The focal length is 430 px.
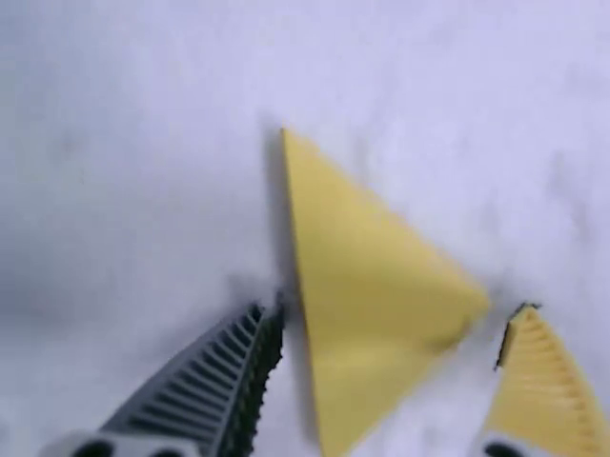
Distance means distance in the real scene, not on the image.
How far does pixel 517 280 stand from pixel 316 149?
6.9cm

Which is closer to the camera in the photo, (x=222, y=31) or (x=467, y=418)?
(x=222, y=31)

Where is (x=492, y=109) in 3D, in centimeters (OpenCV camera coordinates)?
(5.0, -2.9, 11.1)

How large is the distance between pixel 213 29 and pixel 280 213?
0.160ft

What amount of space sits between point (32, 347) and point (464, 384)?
0.132 metres

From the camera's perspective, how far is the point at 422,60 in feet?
0.351

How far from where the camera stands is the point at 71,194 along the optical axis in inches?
4.57

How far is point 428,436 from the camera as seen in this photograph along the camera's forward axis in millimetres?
141

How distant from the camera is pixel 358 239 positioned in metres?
0.119

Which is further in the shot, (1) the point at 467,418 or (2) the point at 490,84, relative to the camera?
(1) the point at 467,418

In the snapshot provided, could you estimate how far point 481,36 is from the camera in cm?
10.6

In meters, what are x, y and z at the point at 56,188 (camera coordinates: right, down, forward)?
(-0.063, -0.009, 0.115)

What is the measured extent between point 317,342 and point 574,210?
0.262 ft

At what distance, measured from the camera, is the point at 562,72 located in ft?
0.355

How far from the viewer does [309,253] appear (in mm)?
120

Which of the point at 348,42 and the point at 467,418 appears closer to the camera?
the point at 348,42

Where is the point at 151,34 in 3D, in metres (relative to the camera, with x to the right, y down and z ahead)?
(-0.035, -0.045, 0.105)

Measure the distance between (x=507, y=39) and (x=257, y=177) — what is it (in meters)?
0.070

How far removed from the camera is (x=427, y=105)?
110mm

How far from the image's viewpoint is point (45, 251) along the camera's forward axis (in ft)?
0.397

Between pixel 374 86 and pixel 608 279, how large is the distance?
0.089 metres
